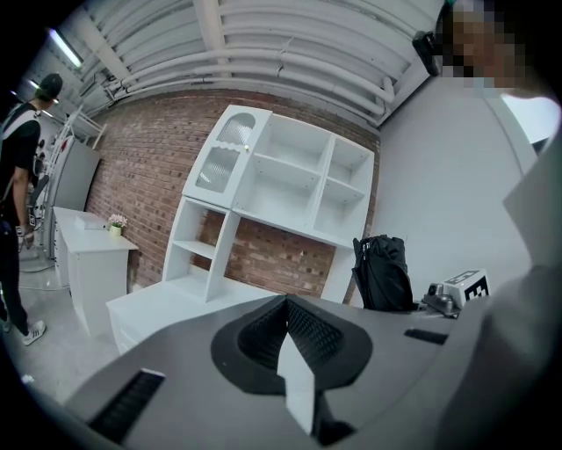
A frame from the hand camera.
the point at (197, 246) distance from lens: 674 mm
nearer of the point at (215, 217) and the point at (406, 244): the point at (406, 244)
range to the point at (312, 228): 645 mm
